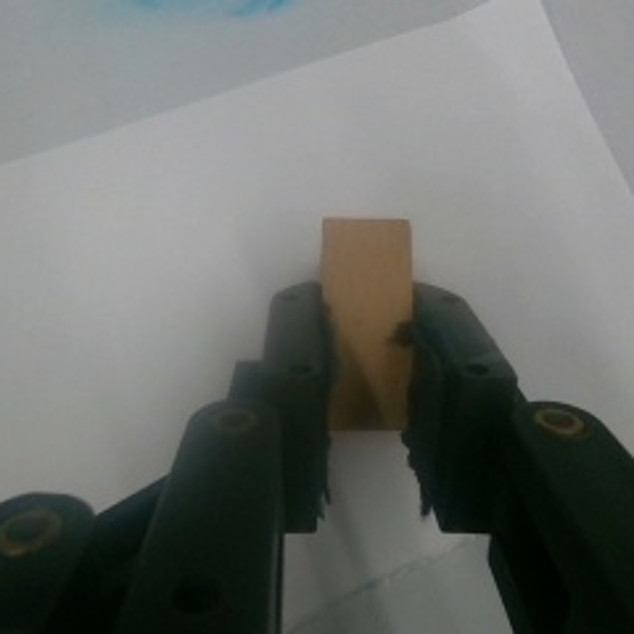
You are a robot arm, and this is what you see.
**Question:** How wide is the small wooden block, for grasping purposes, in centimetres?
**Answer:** 1.2 cm.

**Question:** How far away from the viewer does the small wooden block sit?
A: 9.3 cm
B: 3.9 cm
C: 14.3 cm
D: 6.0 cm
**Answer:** A

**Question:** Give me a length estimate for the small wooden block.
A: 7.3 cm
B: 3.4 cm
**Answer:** B

